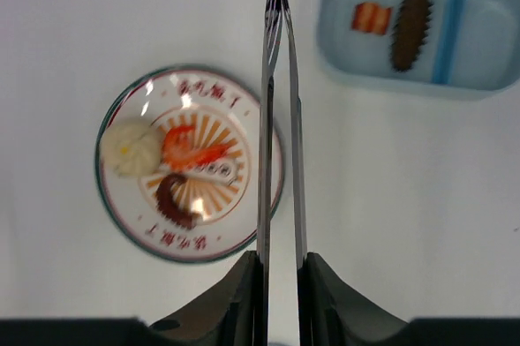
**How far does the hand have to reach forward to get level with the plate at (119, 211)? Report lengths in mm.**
approximately 158 mm

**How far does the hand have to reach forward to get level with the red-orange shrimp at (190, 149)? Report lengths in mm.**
approximately 202 mm

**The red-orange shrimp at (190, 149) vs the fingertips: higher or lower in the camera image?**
higher

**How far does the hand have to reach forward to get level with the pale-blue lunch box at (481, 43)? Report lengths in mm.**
approximately 252 mm

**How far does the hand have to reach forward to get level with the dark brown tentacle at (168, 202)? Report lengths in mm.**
approximately 167 mm

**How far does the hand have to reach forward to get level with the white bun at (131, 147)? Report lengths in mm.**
approximately 180 mm

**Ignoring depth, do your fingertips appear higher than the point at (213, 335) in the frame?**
yes

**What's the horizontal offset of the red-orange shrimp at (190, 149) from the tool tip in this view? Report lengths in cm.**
left by 10 cm

